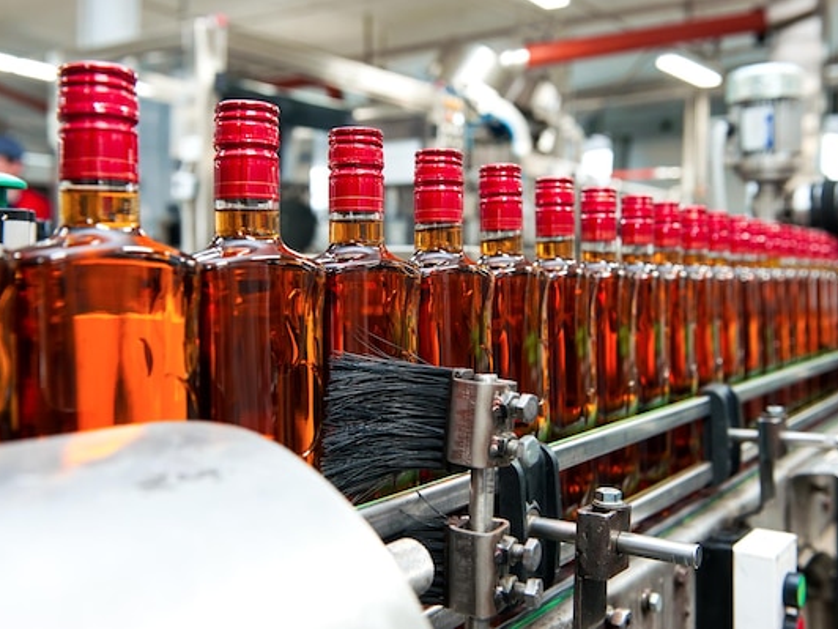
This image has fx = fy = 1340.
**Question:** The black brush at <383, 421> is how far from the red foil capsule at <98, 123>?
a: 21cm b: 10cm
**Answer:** a

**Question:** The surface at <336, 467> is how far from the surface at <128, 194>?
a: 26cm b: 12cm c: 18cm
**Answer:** c

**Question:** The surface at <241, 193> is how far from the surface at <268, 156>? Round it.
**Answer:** 2cm.

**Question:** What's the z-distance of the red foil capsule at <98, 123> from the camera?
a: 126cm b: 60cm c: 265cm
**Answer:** b

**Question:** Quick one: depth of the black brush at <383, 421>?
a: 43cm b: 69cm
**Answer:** b

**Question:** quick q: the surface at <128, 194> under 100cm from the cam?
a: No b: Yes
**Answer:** b

